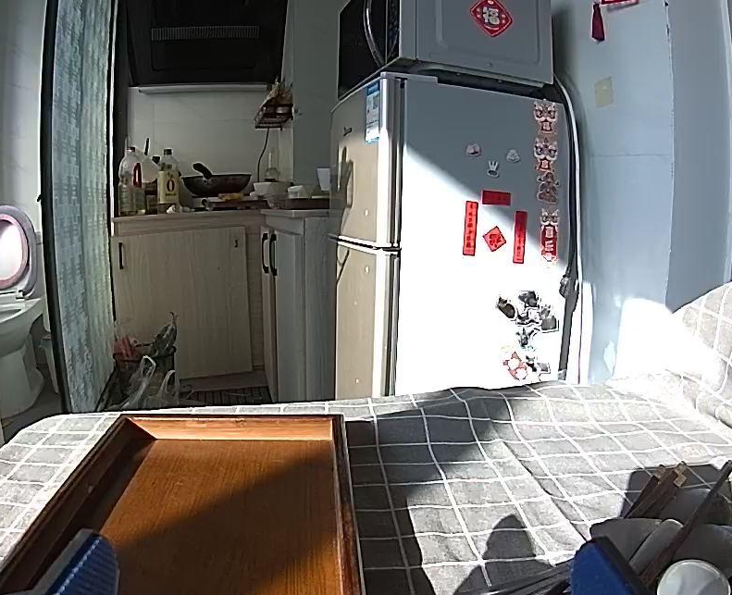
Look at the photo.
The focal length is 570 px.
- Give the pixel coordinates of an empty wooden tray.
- (x=242, y=551)
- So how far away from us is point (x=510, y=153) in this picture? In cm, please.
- 101.3 cm.
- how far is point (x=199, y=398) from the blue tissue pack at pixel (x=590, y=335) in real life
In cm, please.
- Not found.
